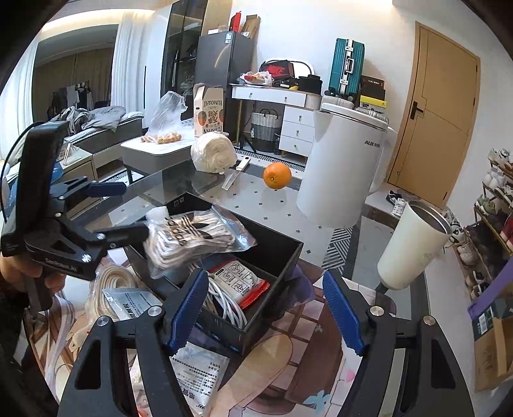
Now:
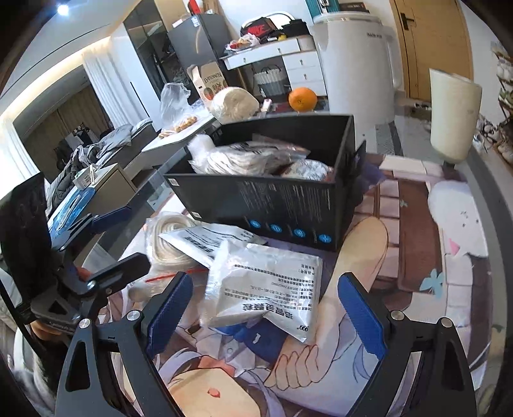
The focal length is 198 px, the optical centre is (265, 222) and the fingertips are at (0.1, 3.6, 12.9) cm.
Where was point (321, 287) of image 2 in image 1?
[222, 381]
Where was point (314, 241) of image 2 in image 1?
[226, 345]
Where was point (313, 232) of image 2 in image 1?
[226, 342]
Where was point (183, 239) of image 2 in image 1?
[121, 305]
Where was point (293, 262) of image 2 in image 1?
[204, 358]
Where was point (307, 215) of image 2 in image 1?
[222, 334]
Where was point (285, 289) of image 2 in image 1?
[193, 376]
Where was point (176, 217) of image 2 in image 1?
[121, 271]
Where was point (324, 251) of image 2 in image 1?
[233, 352]
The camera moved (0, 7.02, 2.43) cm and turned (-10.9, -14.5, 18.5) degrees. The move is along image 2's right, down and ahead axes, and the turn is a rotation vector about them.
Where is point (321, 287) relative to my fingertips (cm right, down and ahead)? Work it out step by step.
In image 1: (222, 381)
Lens distortion: too large to triangulate
Depth by eye ≈ 14.0 cm
Right of the camera ≈ 4.2 cm
Down from the camera ≈ 5.0 cm
Offset = (right, down, depth) - fingertips = (4.2, 5.0, 14.0) - (0.1, 3.6, 12.9) = (4.1, 1.4, 1.1) cm
Is that point where the fingertips would close? maybe
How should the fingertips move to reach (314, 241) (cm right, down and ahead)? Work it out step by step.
In image 1: (226, 345)
Lens distortion: too large to triangulate
Depth by eye ≈ 15.7 cm
Right of the camera = (x - centre x) * depth / focal length = (314 - 265) * 15.7 / 198 = 3.9 cm
Down from the camera = (y - centre y) * depth / focal length = (241 - 222) * 15.7 / 198 = 1.5 cm
Offset = (right, down, depth) - fingertips = (3.9, 1.5, 15.7) - (0.1, 3.6, 12.9) = (3.8, -2.1, 2.8) cm
Is that point where the fingertips would close? no
